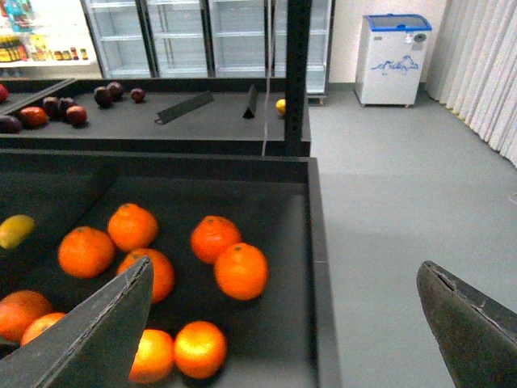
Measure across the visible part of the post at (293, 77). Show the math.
Actual size ≈ 5.1 cm
Edge pixels: (285, 77), (305, 78)
Size in the image = √((305 - 285)² + (78 - 77)²) = 20 px
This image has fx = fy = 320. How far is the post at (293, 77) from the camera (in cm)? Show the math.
Distance = focal length × actual size / size in the image = 320 × 5.1 / 20 = 81.6 cm
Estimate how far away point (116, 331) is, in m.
0.078
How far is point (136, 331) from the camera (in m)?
0.088
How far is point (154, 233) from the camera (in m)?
0.681
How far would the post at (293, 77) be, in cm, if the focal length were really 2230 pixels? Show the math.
Distance = focal length × actual size / size in the image = 2230 × 5.1 / 20 = 568.6 cm
